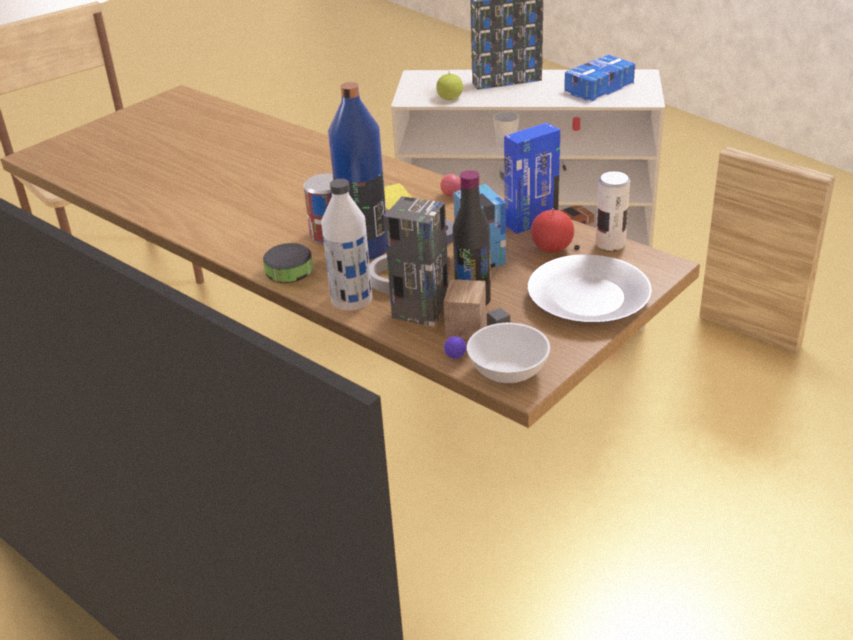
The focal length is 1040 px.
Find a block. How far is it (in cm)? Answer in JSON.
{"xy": [464, 308], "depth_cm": 160.6}
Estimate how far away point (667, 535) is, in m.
2.439
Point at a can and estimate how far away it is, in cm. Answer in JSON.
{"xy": [288, 262], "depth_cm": 178.9}
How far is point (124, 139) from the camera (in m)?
2.327
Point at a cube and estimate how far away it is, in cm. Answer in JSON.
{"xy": [497, 317], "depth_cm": 163.8}
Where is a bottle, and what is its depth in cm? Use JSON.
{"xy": [360, 163], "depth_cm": 174.3}
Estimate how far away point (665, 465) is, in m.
2.631
